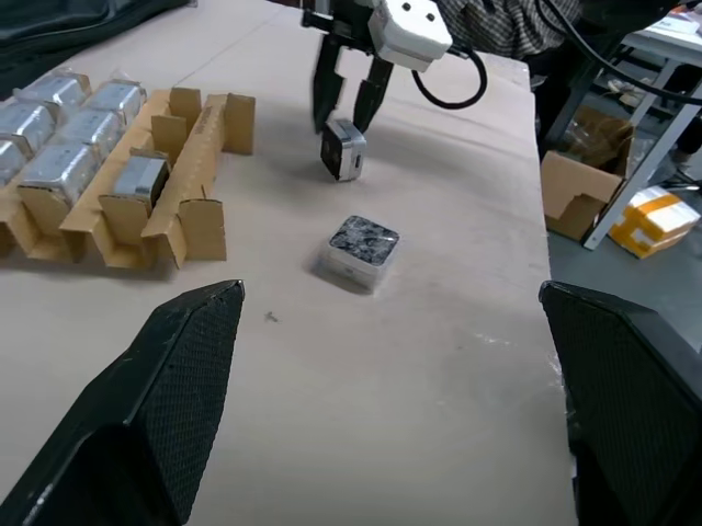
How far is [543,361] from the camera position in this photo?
0.262 meters

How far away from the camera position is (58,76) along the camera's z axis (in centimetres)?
33.0

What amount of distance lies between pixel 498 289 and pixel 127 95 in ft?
1.002

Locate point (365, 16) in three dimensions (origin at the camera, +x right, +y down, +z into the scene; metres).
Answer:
(0.010, -0.168, 0.289)

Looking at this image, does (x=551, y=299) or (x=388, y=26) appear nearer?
(x=551, y=299)

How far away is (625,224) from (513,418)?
4.994 ft

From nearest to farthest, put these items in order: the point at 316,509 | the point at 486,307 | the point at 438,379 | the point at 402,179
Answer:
the point at 316,509
the point at 438,379
the point at 486,307
the point at 402,179

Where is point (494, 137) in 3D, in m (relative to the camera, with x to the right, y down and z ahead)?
(0.155, -0.138, 0.465)

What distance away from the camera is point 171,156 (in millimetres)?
327

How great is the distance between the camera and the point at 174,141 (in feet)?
1.055

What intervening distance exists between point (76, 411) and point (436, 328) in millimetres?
229

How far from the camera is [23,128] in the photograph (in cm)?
27.6

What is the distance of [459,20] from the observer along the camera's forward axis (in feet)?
2.880

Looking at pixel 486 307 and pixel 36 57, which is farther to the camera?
pixel 36 57

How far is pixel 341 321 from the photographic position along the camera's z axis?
260 mm

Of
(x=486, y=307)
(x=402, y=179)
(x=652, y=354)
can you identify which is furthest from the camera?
(x=402, y=179)

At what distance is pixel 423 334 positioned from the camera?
10.35 inches

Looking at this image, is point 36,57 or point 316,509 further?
point 36,57

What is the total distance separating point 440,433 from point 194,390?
0.175 m

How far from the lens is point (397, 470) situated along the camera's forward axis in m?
0.202

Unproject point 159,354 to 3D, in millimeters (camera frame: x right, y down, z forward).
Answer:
(-29, 14, 65)

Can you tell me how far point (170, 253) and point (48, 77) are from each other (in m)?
0.200

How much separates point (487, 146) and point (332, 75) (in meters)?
0.199
